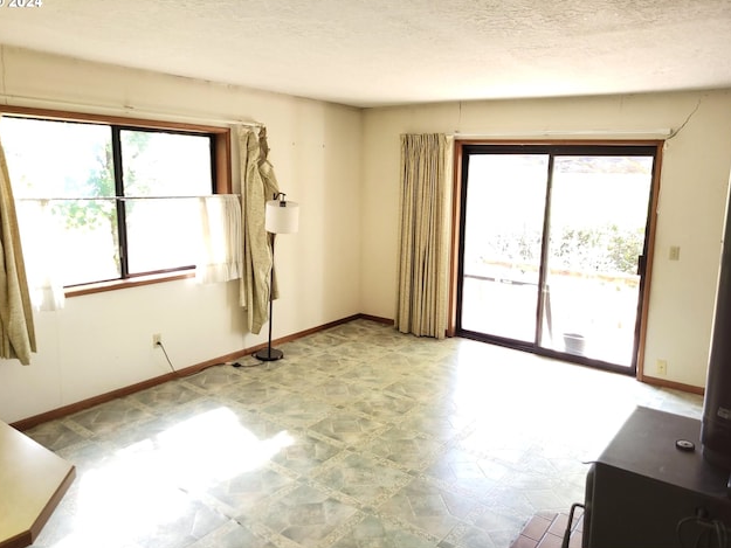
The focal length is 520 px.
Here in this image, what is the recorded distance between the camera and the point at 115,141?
3817mm

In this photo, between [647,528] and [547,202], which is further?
[547,202]

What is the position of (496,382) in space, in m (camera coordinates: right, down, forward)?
(1.10, 0.91, 4.40)

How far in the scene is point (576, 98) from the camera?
4.58 m

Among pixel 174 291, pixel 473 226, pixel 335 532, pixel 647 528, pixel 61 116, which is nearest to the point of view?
pixel 647 528

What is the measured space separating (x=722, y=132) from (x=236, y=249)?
13.1ft

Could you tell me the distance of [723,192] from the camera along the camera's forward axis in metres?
4.03

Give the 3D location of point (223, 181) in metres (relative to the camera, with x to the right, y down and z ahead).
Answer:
(-1.23, -0.80, 4.54)

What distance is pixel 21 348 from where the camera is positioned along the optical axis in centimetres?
317

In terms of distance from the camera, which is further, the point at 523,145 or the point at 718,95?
the point at 523,145

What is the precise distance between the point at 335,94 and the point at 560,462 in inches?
138

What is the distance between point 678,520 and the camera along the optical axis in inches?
53.6

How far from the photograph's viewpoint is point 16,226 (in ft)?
10.4

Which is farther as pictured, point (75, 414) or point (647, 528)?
point (75, 414)

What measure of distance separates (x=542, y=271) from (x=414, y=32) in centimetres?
312

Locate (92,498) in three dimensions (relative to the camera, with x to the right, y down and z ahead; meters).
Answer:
(-1.41, 1.16, 2.71)

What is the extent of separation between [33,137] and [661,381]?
16.7 feet

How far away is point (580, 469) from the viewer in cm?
310

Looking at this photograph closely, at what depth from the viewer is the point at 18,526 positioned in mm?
1438

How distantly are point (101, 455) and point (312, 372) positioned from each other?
5.99 ft

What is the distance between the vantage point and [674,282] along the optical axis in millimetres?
4274

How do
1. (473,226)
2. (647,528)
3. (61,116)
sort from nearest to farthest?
(647,528) → (61,116) → (473,226)

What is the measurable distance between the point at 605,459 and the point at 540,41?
6.82ft
